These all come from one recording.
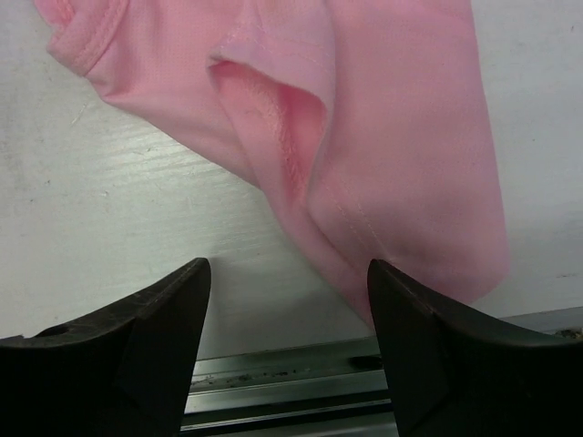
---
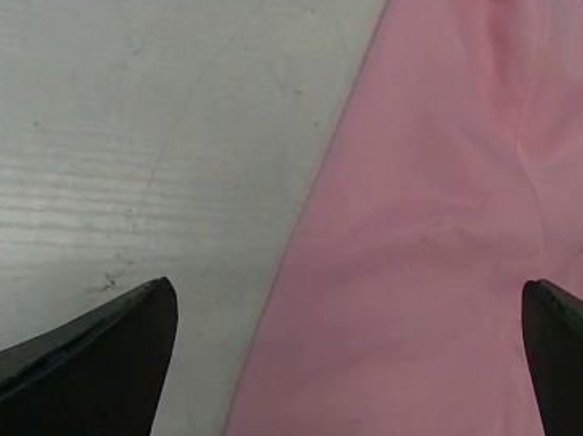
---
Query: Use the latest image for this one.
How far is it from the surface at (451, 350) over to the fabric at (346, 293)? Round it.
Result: about 6 cm
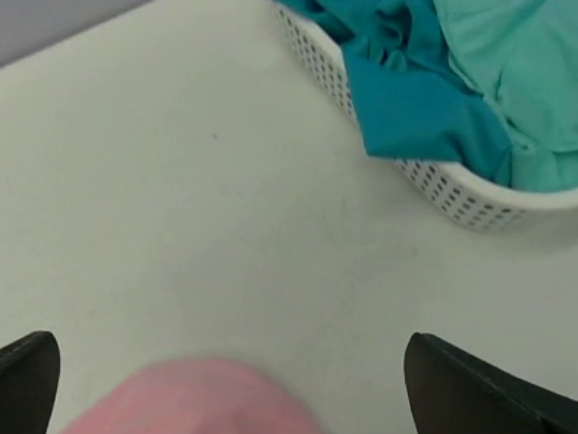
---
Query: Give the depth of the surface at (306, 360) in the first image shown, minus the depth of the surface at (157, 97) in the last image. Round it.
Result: -35 cm
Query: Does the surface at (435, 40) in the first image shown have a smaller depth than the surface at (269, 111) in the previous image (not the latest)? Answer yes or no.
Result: yes
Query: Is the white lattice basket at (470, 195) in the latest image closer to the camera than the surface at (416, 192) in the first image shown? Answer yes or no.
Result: no
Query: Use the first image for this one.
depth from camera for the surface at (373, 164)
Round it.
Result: about 14 cm
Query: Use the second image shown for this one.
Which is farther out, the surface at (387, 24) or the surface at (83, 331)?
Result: the surface at (387, 24)
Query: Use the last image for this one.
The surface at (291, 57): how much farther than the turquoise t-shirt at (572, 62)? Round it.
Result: about 10 cm
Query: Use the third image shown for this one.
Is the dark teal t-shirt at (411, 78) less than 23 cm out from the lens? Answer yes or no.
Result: no
